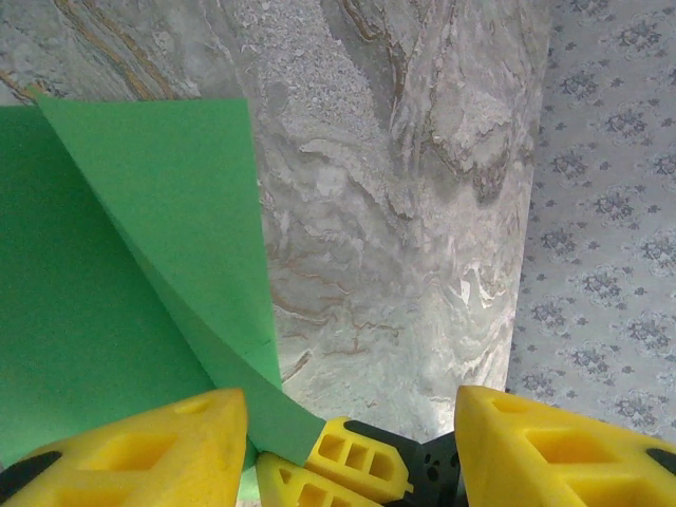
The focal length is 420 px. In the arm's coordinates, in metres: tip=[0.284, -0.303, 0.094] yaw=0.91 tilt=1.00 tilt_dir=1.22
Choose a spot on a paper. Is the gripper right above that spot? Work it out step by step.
Paper: at (137, 308)
Spot straight below the gripper: (158, 338)
Error right in the image: about -0.006 m
Error up in the image: about 0.011 m
Image right, in the arm's axes = (cos(yaw), sin(yaw)) = (cos(0.91), sin(0.91)) = (0.614, 0.790)
Image up, in the arm's axes = (-sin(yaw), cos(yaw)) = (-0.790, 0.614)
Move = error right * image right + error up * image up = -0.006 * (0.614, 0.790) + 0.011 * (-0.790, 0.614) = (-0.012, 0.002) m
New position = tip + move = (0.284, -0.303) + (-0.012, 0.002) = (0.272, -0.301) m
Length of the move = sqrt((-0.012)^2 + 0.002^2) = 0.012 m
Lined up (within 0.02 m)? 0.012 < 0.02, so yes
